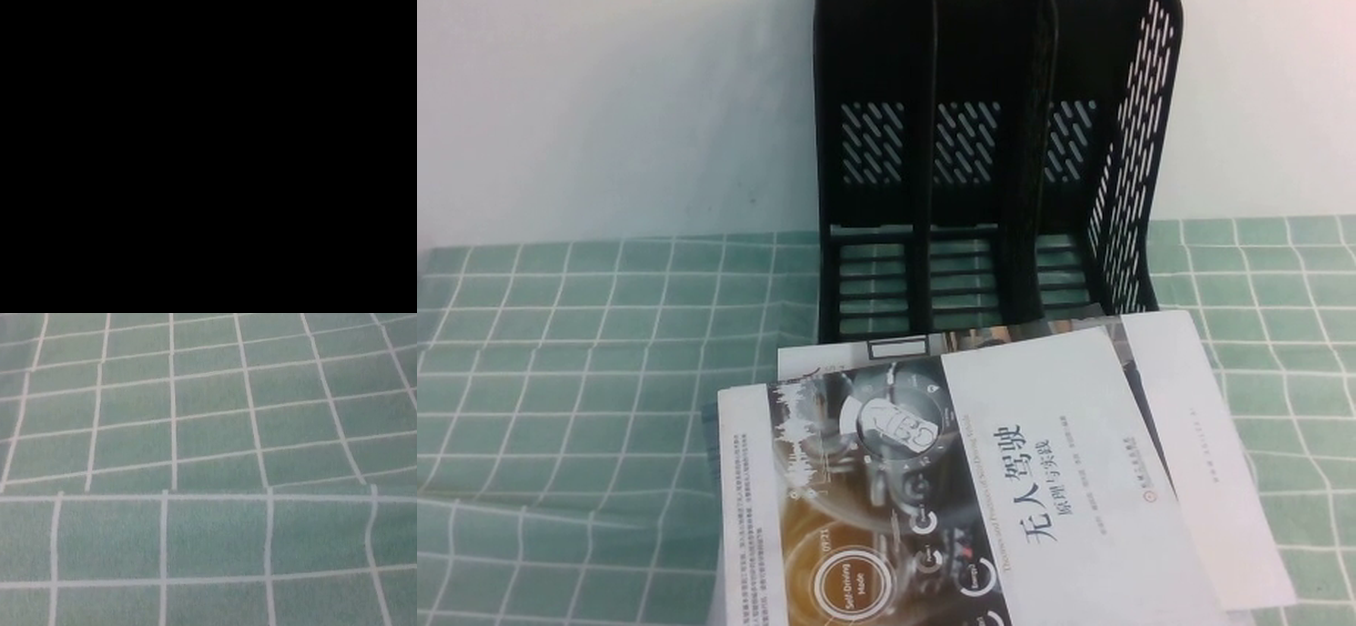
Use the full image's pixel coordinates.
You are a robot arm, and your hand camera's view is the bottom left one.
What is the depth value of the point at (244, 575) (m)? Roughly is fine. In this image, the depth of the point at (244, 575) is roughly 0.31 m.
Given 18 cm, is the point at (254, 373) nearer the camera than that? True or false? False
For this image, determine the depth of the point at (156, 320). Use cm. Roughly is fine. The point at (156, 320) sits 51 cm from the camera.
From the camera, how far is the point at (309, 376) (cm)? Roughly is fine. Along the camera's viewing axis, the point at (309, 376) is 43 cm out.
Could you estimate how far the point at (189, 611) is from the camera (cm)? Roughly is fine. From the lens, the point at (189, 611) is about 30 cm away.
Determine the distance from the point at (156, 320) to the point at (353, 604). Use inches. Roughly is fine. The real-world distance between the point at (156, 320) and the point at (353, 604) is approximately 12 in.
